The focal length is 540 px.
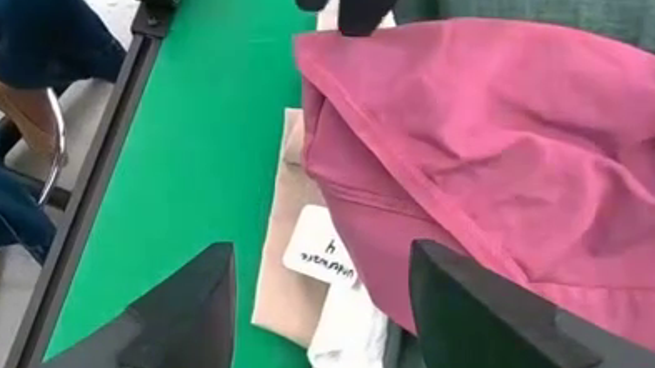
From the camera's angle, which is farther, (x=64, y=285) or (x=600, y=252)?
(x=64, y=285)

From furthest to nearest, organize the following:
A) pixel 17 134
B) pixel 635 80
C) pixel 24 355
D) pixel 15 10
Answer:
pixel 17 134, pixel 15 10, pixel 24 355, pixel 635 80

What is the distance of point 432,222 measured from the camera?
0.650ft

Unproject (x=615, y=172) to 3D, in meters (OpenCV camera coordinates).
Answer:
(0.093, -0.004, 0.187)

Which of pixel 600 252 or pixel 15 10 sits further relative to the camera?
pixel 15 10

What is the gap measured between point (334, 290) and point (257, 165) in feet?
0.337

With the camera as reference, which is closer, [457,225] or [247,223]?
[457,225]

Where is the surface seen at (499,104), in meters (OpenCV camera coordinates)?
(0.058, -0.028, 0.193)

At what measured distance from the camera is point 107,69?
702 millimetres

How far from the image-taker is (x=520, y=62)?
7.71 inches

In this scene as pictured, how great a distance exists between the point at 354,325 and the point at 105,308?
5.76 inches

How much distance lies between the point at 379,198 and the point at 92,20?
56.3 centimetres

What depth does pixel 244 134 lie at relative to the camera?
0.332m

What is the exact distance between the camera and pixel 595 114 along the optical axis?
189 mm

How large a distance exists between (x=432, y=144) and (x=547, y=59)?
0.050 m

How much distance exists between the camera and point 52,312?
0.962ft

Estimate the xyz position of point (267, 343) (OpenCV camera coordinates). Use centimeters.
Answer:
(-3.4, 8.8, 29.5)

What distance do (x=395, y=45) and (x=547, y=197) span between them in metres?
0.075

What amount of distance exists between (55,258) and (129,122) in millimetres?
93

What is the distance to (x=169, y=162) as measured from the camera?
0.323 m

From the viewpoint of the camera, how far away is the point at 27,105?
0.815 metres

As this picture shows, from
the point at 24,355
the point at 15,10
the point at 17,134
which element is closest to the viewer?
the point at 24,355

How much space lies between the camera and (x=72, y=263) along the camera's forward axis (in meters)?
0.301
